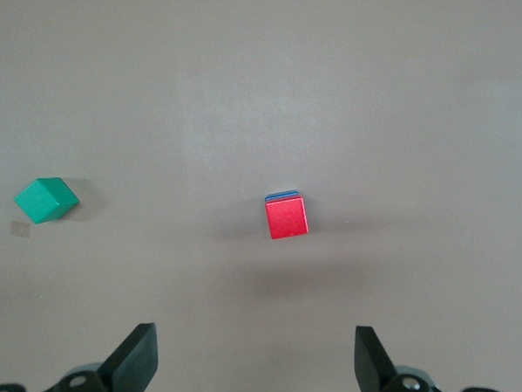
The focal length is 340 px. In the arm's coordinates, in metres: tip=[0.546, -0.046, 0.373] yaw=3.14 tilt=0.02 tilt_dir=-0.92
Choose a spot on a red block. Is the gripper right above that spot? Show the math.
Red block: pixel (288, 221)
Spot straight below the gripper: (273, 233)
Offset right in the picture ≈ 0.019 m
Offset up in the picture ≈ 0.016 m
Picture right, in the arm's axes = (cos(yaw), sin(yaw)) = (cos(3.14), sin(3.14)) = (-1.000, 0.002)
Picture up, in the arm's axes = (-sin(yaw), cos(yaw)) = (-0.002, -1.000)
Move = offset right · picture right + offset up · picture up = 0.019 · (-1.000, 0.002) + 0.016 · (-0.002, -1.000) = (-0.019, -0.016) m
New position = tip + move = (0.546, -0.046) + (-0.019, -0.016) = (0.527, -0.062) m
Distance to move = √((-0.019)² + (-0.016)²) = 0.025 m
Lined up (within 0.02 m)? 0.025 ≥ 0.02, so no
